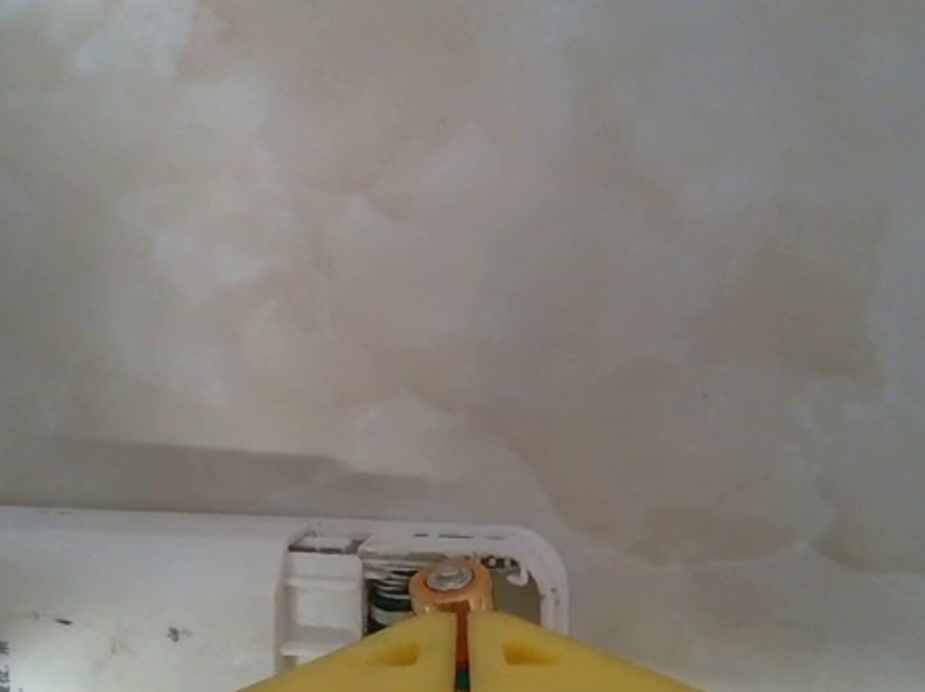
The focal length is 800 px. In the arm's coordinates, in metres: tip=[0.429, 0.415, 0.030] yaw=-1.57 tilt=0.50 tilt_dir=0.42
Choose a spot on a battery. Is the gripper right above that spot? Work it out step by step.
Battery: at (452, 581)
Spot straight below the gripper: (484, 616)
Gap right in the picture ≈ -0.003 m
Gap up in the picture ≈ 0.006 m
Picture right, in the arm's axes = (cos(yaw), sin(yaw)) = (cos(-1.57), sin(-1.57)) = (0.001, -1.000)
Picture up, in the arm's axes = (-sin(yaw), cos(yaw)) = (1.000, 0.001)
Move = gap right × picture right + gap up × picture up = -0.003 × (0.001, -1.000) + 0.006 × (1.000, 0.001) = (0.006, 0.003) m
Target = tip + move = (0.429, 0.415) + (0.006, 0.003) = (0.435, 0.418) m
Distance to move = √(0.006² + 0.003²) = 0.007 m
Lined up (within 0.02 m)? 0.007 < 0.02, so yes
